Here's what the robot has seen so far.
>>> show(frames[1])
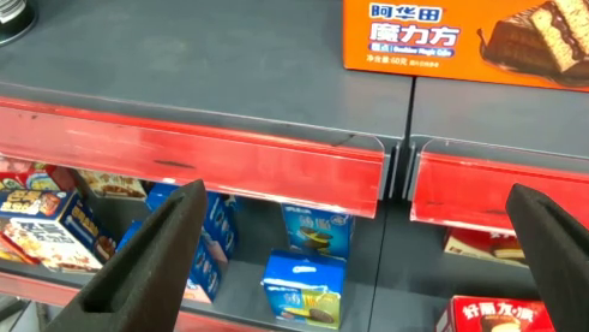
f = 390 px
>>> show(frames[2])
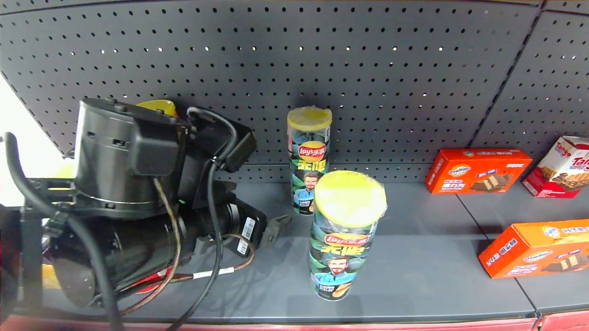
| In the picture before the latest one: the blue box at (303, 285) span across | 9.8 centimeters |
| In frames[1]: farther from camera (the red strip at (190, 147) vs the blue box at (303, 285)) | the blue box |
